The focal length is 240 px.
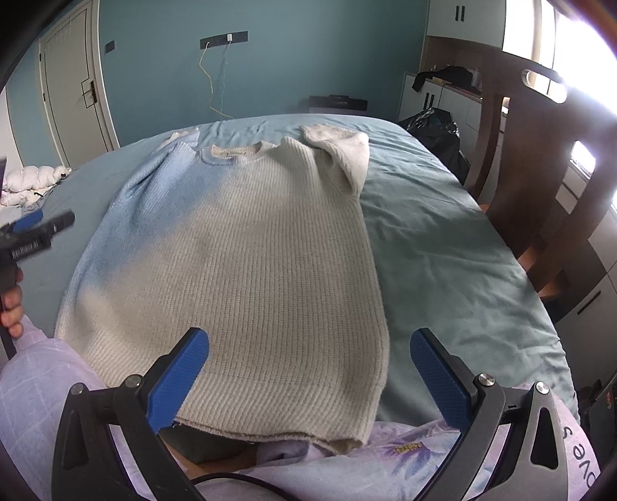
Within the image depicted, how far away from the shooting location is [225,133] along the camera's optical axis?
1.994ft

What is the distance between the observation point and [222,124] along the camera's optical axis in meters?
0.675

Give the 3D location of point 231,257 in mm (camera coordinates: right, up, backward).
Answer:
(-99, 10, -292)

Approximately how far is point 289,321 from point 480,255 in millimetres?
338

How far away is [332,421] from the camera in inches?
6.06

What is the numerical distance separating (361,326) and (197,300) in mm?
185

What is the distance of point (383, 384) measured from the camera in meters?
0.179

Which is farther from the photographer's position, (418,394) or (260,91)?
(260,91)

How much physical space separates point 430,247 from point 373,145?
391 mm

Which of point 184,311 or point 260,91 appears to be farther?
point 260,91

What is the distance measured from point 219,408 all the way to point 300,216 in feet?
0.891

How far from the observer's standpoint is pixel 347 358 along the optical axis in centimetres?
21.5

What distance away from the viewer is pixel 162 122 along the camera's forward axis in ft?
4.112

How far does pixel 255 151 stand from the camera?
491 mm

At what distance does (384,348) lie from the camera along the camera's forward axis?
204 mm

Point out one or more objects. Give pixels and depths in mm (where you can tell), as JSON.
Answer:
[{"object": "knit sweater", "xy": [247, 262], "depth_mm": 290}, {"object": "teal bed", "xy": [444, 247], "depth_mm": 342}, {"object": "lilac floral quilt", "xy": [405, 455]}, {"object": "dark wooden chair", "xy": [540, 185]}]

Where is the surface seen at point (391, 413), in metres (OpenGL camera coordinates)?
(0.082, -0.148, -0.192)

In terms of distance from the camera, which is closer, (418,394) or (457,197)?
(418,394)
